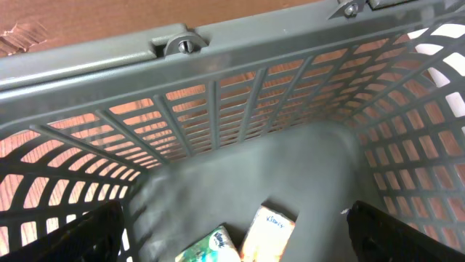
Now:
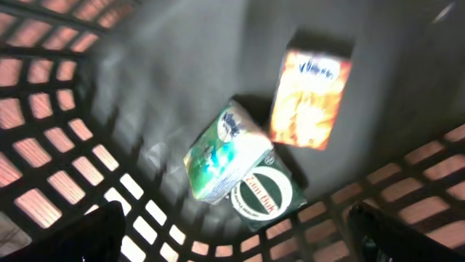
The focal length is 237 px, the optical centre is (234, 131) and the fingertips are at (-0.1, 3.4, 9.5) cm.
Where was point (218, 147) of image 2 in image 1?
[208, 253]
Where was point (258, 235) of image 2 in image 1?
out of view
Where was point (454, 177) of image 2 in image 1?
out of view
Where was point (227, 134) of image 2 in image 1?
[216, 245]
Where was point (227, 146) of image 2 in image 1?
[214, 253]
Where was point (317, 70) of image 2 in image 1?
[276, 222]
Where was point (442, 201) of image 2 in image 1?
out of view
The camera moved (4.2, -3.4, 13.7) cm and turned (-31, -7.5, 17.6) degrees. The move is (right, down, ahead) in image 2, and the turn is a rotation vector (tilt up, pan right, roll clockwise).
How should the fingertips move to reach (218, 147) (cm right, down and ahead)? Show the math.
Same point in image 1: (208, 253)
Lens distortion: small
With the camera's turn undone = (208, 253) rotated by (31, 7.5, -17.6) degrees = (256, 114)
Parallax in x = 256 - 218 = 38 px
Pixels from centre = 256 - 234 = 22 px
Depth = (focal length * move right - pixels from centre * move ahead) / parallax = (237 * 4.2 - 22 * 13.7) / 38 = (995.4 - 301.4) / 38 = 694 / 38 = 18.3 cm
Right of the camera = (x - centre x) * depth / focal length = (218 - 234) * 18.3 / 237 = -1.2 cm
Down from the camera = (y - centre y) * depth / focal length = (147 - 131) * 18.3 / 237 = 1.2 cm
From the fingertips = (right, down, depth) - fingertips = (-1.2, 1.2, 18.3) - (-0.1, 3.4, 9.5) = (-1.1, -2.2, 8.8) cm
Between the fingers? no
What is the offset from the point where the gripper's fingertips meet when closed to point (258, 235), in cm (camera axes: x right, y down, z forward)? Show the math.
Same point in image 1: out of view, so can't triangulate
Estimated depth ≈ 24.0 cm
Right of the camera = (x - centre x) * depth / focal length = (258 - 234) * 24.0 / 237 = 2.4 cm
Down from the camera = (y - centre y) * depth / focal length = (235 - 131) * 24.0 / 237 = 10.5 cm
From the fingertips = (right, down, depth) - fingertips = (2.4, 10.5, 24.0) - (-0.1, 3.4, 9.5) = (2.5, 7.1, 14.5) cm
Between the fingers? no
